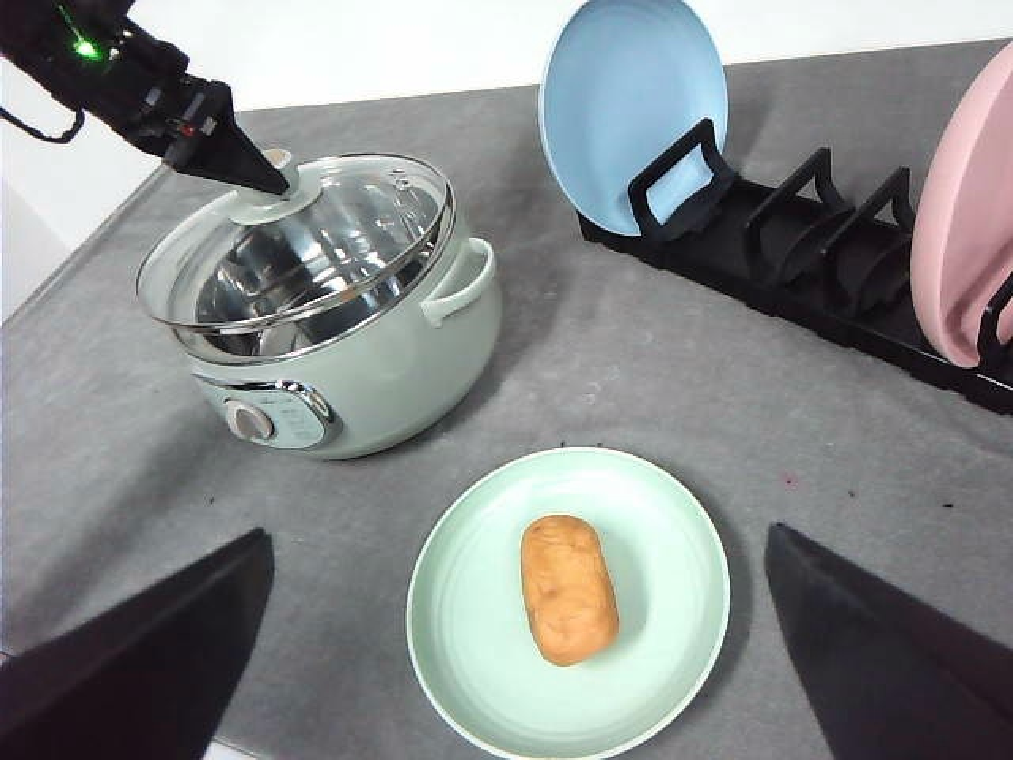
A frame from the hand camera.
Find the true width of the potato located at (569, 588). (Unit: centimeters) Approx. 5.1 centimeters
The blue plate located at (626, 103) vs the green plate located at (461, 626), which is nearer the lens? The green plate
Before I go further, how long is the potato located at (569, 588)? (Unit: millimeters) Approx. 87 millimeters
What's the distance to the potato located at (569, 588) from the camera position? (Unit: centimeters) Approx. 40.5 centimeters
